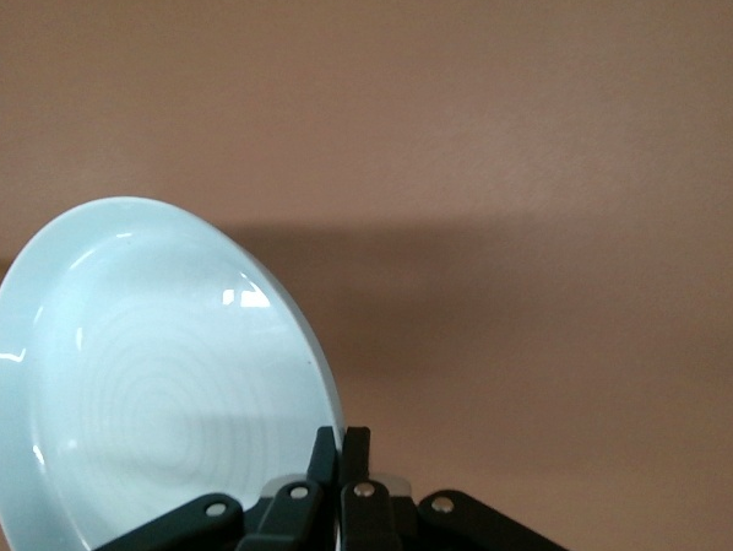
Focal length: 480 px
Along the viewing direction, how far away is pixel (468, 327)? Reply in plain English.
The camera sees pixel (468, 327) at a depth of 0.348 m.
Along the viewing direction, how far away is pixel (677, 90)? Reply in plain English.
The camera sees pixel (677, 90) at a depth of 0.306 m.
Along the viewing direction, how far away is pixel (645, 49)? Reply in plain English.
The camera sees pixel (645, 49) at a depth of 0.305 m.
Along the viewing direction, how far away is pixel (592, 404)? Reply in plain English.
The camera sees pixel (592, 404) at a depth of 0.342 m.
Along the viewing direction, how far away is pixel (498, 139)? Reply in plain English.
The camera sees pixel (498, 139) at a depth of 0.327 m.
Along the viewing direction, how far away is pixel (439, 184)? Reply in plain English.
The camera sees pixel (439, 184) at a depth of 0.337 m.
